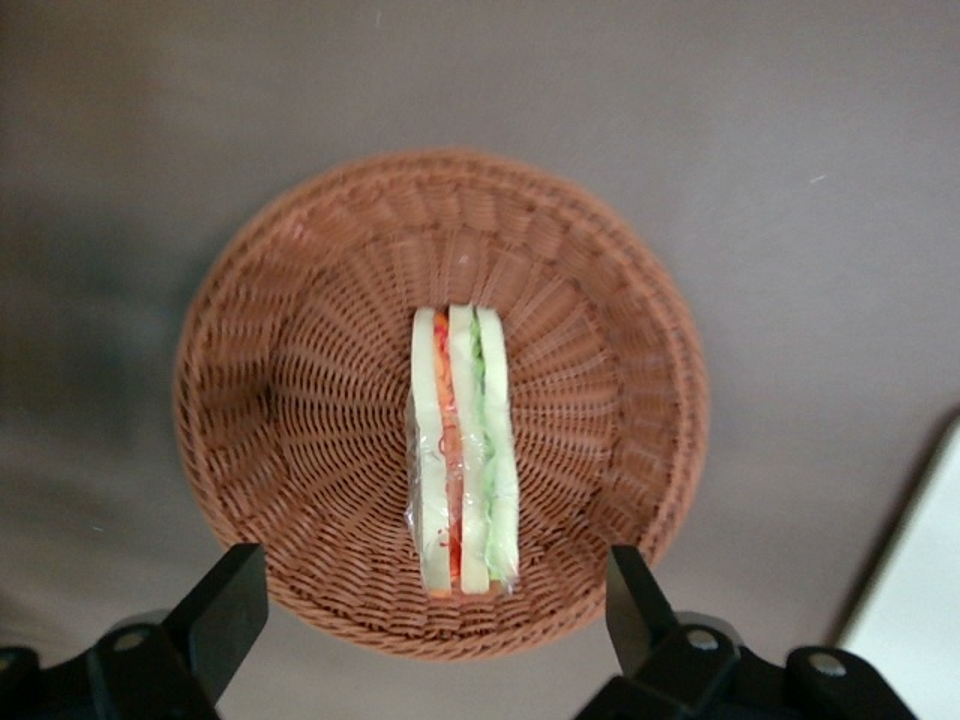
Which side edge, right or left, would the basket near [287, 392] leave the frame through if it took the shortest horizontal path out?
Left.
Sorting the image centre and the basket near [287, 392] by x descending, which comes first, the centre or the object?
The centre.
